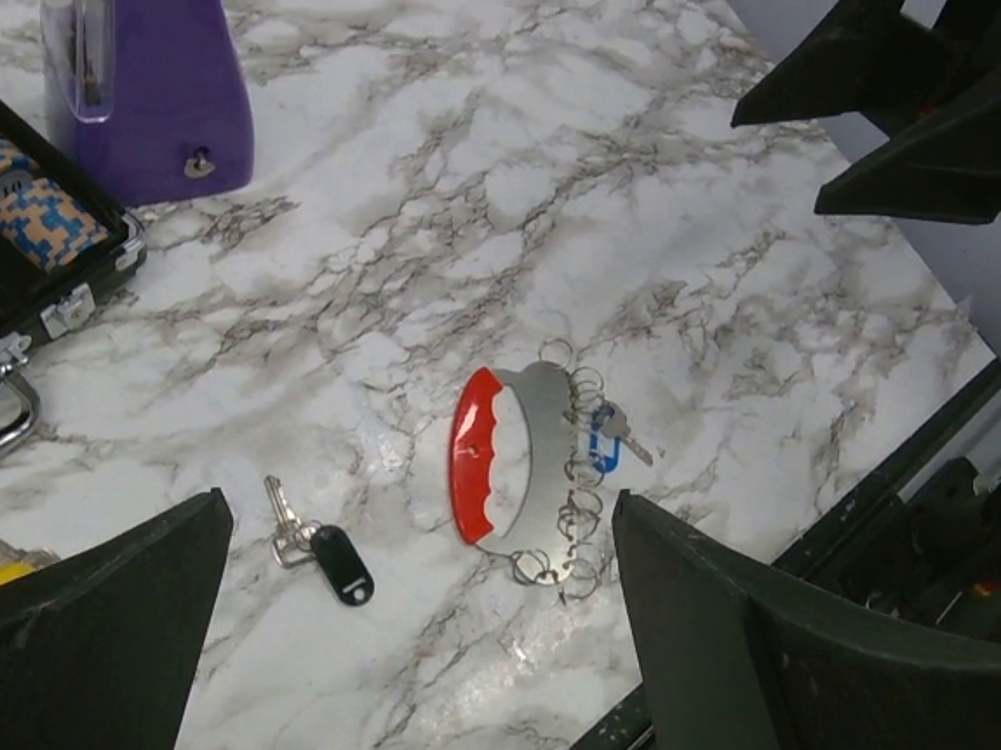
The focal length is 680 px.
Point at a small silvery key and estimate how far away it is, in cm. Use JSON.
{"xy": [298, 543], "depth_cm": 37.5}
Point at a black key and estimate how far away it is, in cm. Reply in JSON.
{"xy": [342, 564], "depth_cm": 37.6}
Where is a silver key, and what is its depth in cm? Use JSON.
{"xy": [615, 427], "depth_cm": 47.1}
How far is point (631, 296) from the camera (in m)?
0.520
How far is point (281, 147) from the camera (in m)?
0.461
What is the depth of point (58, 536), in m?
0.338
